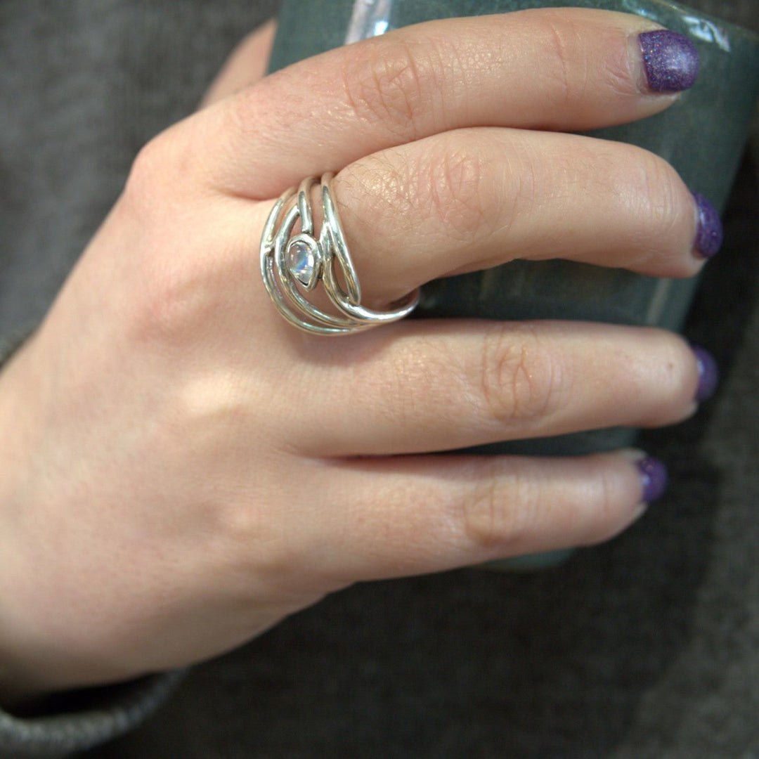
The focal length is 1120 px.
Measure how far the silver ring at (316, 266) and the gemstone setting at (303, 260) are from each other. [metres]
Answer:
0.002 m
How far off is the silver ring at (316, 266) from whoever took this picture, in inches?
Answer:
6.3 in
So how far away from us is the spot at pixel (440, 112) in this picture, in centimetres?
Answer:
16.3 cm
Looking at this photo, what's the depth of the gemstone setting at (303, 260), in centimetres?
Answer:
16.0 cm
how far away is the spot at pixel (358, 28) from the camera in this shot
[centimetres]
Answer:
16.4 cm
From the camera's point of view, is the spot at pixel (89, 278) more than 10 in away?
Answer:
nope
